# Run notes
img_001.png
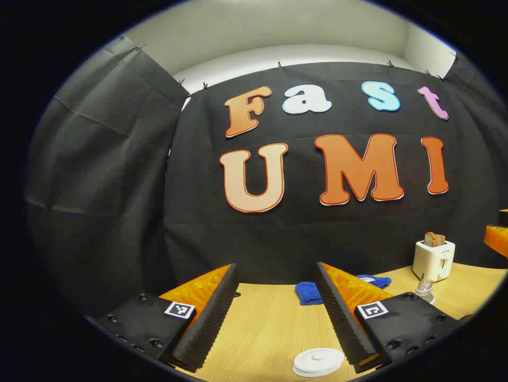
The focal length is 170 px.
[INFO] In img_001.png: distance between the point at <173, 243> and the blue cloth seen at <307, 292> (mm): 676
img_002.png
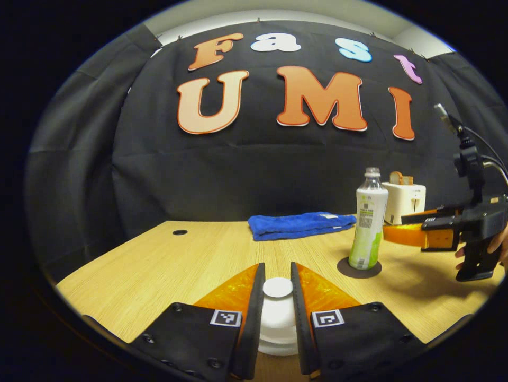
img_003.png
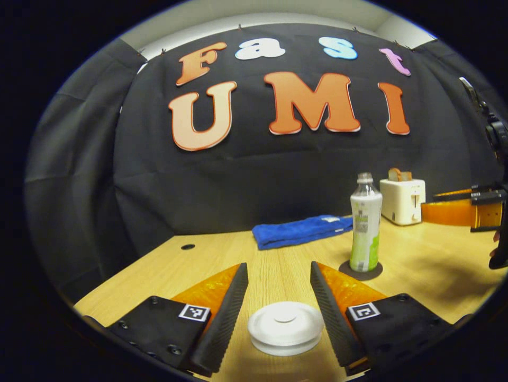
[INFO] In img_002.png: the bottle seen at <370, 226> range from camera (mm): 246
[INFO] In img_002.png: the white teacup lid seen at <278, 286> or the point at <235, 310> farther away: white teacup lid seen at <278, 286>
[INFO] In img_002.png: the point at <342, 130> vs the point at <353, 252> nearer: point at <353, 252>
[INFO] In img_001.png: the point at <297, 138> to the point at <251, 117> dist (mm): 294
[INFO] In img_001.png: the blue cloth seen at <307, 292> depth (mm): 502
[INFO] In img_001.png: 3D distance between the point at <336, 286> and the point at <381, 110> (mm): 909
